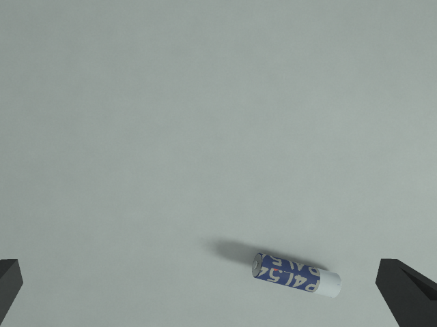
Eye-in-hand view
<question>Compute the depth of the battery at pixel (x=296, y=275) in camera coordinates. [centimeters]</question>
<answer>20.8 cm.</answer>
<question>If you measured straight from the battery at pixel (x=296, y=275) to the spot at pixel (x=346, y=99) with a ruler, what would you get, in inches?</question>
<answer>3.9 in.</answer>
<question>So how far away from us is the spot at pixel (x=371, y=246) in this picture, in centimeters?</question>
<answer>22.0 cm.</answer>
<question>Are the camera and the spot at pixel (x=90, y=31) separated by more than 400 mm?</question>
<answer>Nope.</answer>
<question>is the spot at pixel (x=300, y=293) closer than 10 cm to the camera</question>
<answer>Nope.</answer>
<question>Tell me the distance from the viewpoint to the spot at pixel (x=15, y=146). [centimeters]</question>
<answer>17.7 cm.</answer>
